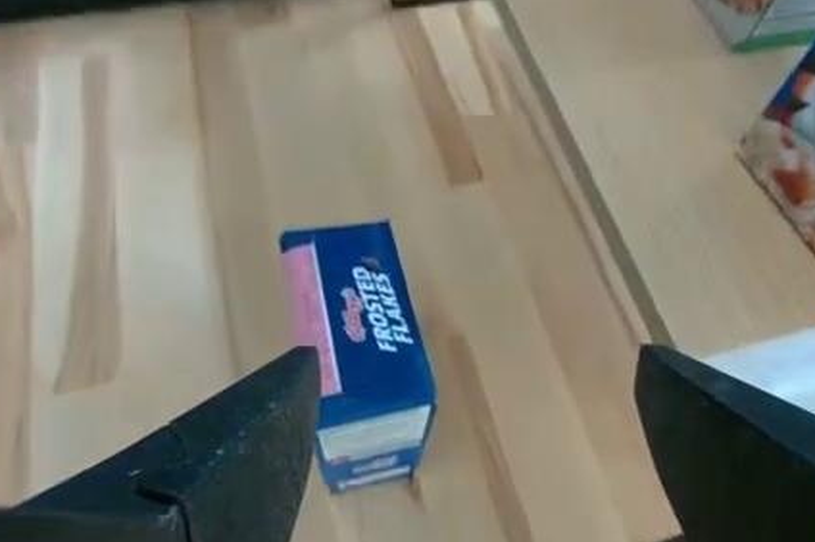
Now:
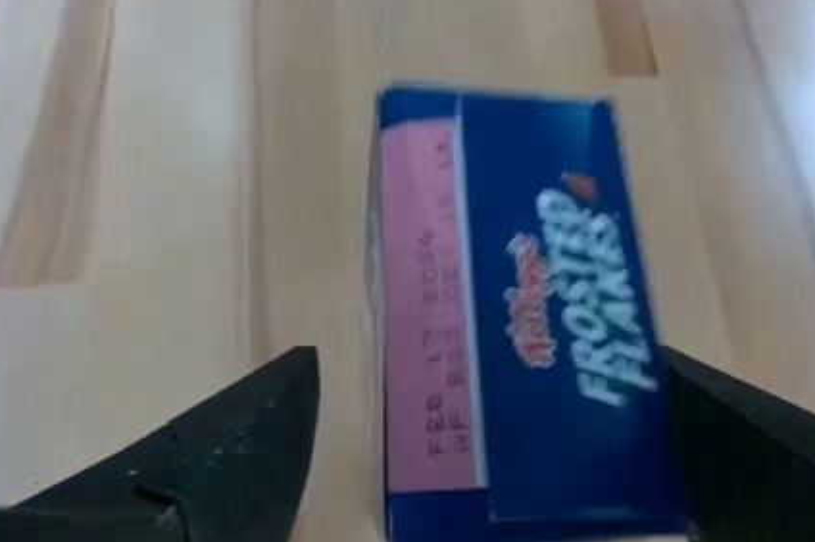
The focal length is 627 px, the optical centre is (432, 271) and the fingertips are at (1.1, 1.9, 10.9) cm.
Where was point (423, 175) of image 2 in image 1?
[300, 270]
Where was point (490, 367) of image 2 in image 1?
[337, 344]
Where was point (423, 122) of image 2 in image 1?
[298, 246]
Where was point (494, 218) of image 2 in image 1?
[333, 282]
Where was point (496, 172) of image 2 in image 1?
[332, 262]
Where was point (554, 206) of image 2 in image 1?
[360, 273]
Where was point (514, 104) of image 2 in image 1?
[338, 231]
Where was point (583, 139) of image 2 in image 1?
[373, 241]
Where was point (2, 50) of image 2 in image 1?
[44, 240]
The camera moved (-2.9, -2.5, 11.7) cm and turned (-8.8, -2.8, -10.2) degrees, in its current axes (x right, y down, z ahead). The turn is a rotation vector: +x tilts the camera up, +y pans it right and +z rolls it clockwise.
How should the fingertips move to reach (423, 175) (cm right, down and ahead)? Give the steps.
Same point in image 1: (300, 270)
Lens distortion: small
Corrected for the turn = (300, 270) rotated by (8.8, 2.8, 10.2) degrees = (341, 153)
Disparity in x = 341 - 423 = -82 px
Pixels from centre = 341 - 432 = -91 px
Depth = (focal length * move right - pixels from centre * move ahead) / disparity = (627 * (-2.9) - (-91) * 11.7) / (-82) = (-1818.3 - (-1064.7)) / (-82) = -753.6 / (-82) = 9.2 cm
Right of the camera = (x - centre x) * depth / focal length = (423 - 432) * 9.2 / 627 = -0.1 cm
Down from the camera = (y - centre y) * depth / focal length = (175 - 271) * 9.2 / 627 = -1.4 cm
Offset = (right, down, depth) - fingertips = (-0.1, -1.4, 9.2) - (1.1, 1.9, 10.9) = (-1.2, -3.3, -1.7) cm
Would closing now pinch that exact spot? no
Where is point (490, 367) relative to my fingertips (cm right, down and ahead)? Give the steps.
Same point in image 1: (337, 344)
Lens distortion: small
Corrected for the turn = (337, 344) rotated by (8.8, 2.8, 10.2) degrees = (366, 233)
Disparity in y = 233 - 367 = -134 px
Pixels from centre = 233 - 271 = -38 px
Depth = (focal length * move down - pixels from centre * move ahead) / disparity = (627 * (-2.5) - (-38) * 11.7) / (-134) = (-1567.5 - (-444.6)) / (-134) = -1122.9 / (-134) = 8.4 cm
Right of the camera = (x - centre x) * depth / focal length = (490 - 432) * 8.4 / 627 = 0.8 cm
Down from the camera = (y - centre y) * depth / focal length = (367 - 271) * 8.4 / 627 = 1.3 cm
Offset = (right, down, depth) - fingertips = (0.8, 1.3, 8.4) - (1.1, 1.9, 10.9) = (-0.3, -0.6, -2.5) cm
Would closing now pinch that exact spot? maybe
